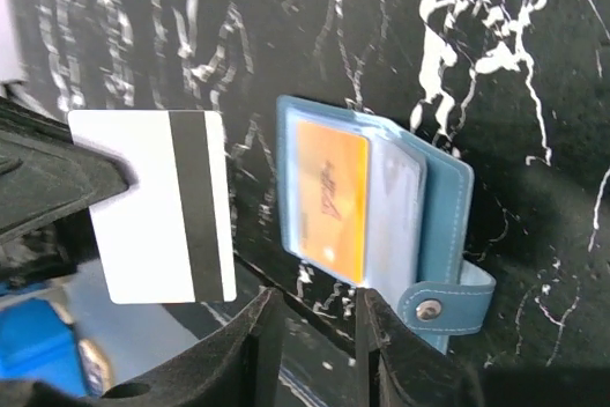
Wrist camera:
1. To reach the orange-gold credit card at x=333, y=150, does the white credit card at x=163, y=234 need to go left or right, judging by the image?
Options: left | right
right
2. Does the white credit card at x=163, y=234 measure less than 3 inches in width?
Options: No | Yes
Yes
3. To put the white credit card at x=163, y=234 at the orange-gold credit card at x=333, y=150, which way in the frame must it move? Answer with up or down.
Options: down | up
up
